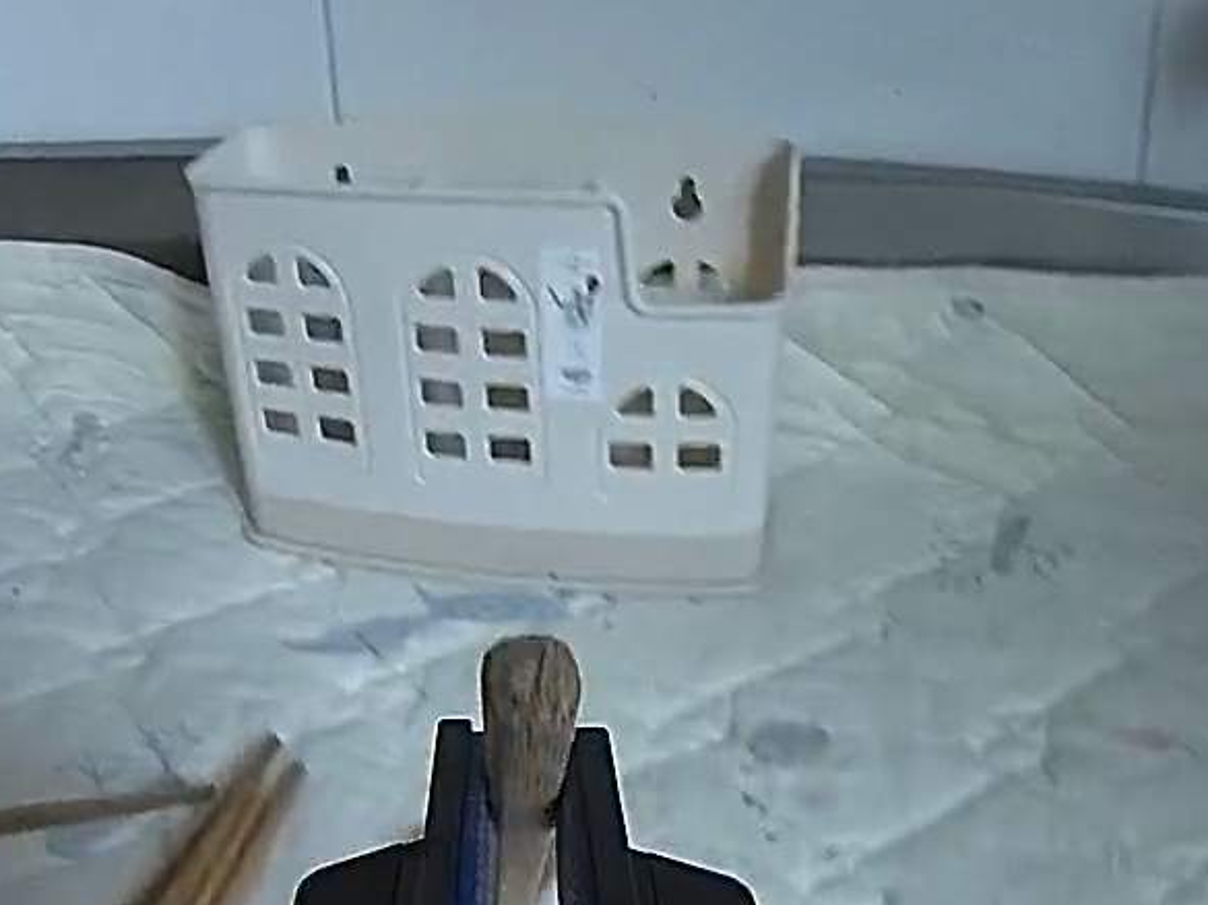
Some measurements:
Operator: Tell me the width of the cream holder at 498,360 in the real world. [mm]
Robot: 188 millimeters wide.
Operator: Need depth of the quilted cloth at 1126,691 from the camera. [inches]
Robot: Roughly 14.6 inches from the viewpoint.
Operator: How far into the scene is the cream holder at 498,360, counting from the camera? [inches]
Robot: The camera is 15.9 inches from the cream holder at 498,360.
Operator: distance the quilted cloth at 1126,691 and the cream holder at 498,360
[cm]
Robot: About 23.0 centimeters.
